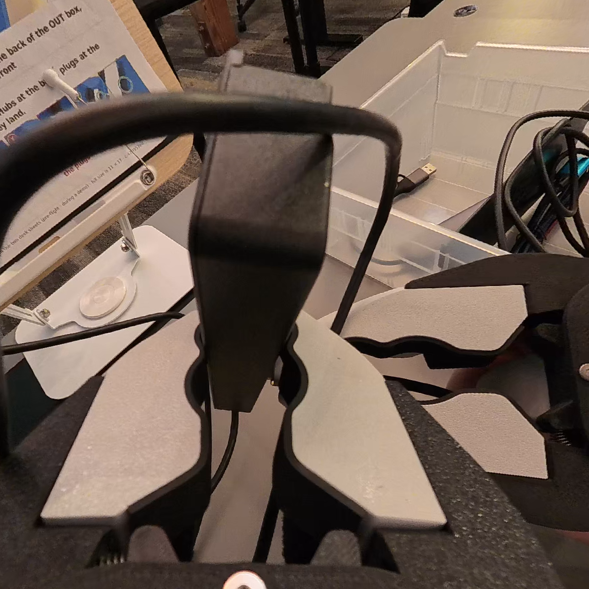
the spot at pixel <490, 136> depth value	16.5 inches
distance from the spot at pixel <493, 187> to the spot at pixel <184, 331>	15.7 inches
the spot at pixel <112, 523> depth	2.1 inches
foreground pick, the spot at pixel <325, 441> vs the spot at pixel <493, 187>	The spot at pixel <325, 441>
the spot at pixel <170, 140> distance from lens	12.7 inches
